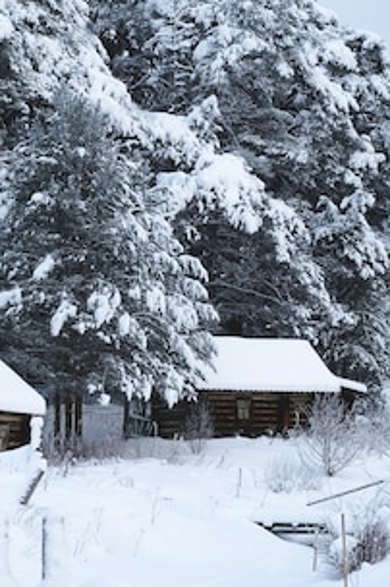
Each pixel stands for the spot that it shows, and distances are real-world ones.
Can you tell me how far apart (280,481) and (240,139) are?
19.6 m

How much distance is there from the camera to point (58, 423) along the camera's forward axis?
1137 inches

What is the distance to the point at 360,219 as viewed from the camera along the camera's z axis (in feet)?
135

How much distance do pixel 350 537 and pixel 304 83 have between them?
31.0 m

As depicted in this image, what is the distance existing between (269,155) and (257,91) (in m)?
2.40

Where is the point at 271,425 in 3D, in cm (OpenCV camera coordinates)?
(227, 394, 3460)

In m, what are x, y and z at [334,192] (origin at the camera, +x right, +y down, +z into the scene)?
(5.27, -3.83, 43.36)

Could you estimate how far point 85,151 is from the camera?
29.4 metres

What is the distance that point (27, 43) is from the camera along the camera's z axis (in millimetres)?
36742

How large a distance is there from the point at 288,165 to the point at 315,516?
80.7 ft

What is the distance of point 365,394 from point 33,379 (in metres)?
15.0

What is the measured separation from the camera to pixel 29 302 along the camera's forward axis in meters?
28.0

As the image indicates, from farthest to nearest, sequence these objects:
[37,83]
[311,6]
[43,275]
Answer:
[311,6]
[37,83]
[43,275]

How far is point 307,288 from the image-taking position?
3851 centimetres

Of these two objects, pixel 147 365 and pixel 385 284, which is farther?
pixel 385 284

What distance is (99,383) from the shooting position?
27906mm

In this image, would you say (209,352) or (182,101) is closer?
(209,352)

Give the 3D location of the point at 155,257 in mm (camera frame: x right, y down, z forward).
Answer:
(-1049, -947, 30306)

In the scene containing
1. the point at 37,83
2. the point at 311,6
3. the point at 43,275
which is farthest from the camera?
the point at 311,6

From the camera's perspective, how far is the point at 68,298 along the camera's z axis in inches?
1097

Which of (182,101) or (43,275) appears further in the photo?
(182,101)

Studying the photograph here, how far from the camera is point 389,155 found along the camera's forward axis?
44.7m

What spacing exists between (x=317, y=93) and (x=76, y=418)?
60.3ft
